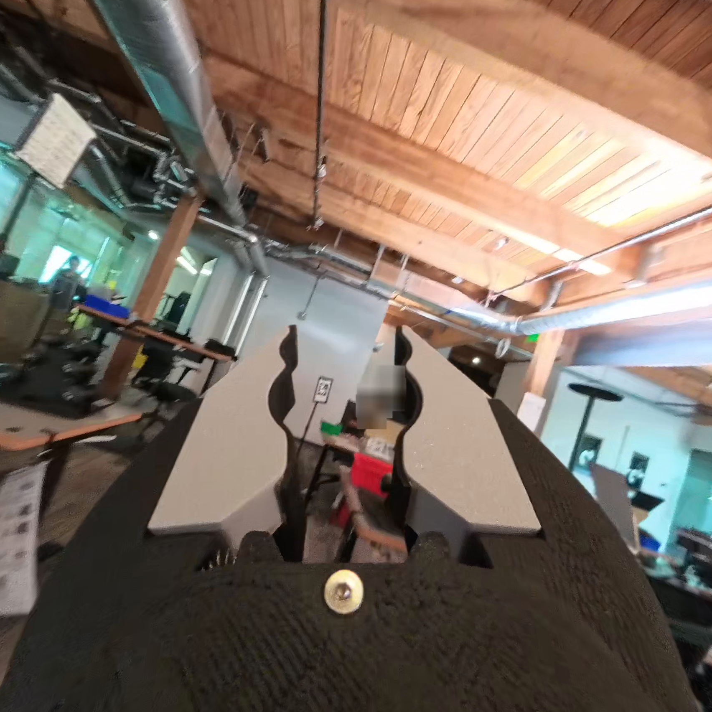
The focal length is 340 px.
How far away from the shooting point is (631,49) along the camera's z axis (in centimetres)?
191.5

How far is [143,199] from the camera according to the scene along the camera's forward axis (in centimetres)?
464.2

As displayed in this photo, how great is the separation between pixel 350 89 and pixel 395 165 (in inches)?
26.53

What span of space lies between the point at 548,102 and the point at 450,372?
256.5 centimetres

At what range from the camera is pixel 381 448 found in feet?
10.799

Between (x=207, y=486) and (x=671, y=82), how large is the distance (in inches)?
118.61

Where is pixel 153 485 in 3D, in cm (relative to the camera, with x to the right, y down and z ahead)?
(-4.3, 2.7, 6.9)

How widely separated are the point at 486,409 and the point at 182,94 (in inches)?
117.02

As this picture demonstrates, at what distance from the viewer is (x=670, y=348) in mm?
3138

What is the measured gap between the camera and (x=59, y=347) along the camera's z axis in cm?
131.6

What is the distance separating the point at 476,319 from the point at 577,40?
3.106 meters

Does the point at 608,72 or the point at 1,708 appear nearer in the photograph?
the point at 1,708

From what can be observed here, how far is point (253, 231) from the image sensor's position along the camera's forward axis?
15.298ft

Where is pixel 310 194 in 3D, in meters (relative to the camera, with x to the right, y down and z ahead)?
(-0.575, -1.997, 4.191)

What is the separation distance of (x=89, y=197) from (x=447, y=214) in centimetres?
480.9

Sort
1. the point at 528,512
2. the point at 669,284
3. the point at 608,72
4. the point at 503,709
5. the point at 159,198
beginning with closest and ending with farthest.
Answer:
the point at 503,709 < the point at 528,512 < the point at 608,72 < the point at 669,284 < the point at 159,198

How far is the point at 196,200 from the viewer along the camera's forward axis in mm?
3925

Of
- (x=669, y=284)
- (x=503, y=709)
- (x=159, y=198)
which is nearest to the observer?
(x=503, y=709)

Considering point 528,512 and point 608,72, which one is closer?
point 528,512

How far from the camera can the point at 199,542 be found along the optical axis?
59 mm

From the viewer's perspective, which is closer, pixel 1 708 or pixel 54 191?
pixel 1 708

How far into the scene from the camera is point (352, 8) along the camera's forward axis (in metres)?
1.822

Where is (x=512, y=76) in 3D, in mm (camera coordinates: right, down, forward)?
(847, -1514, 1871)
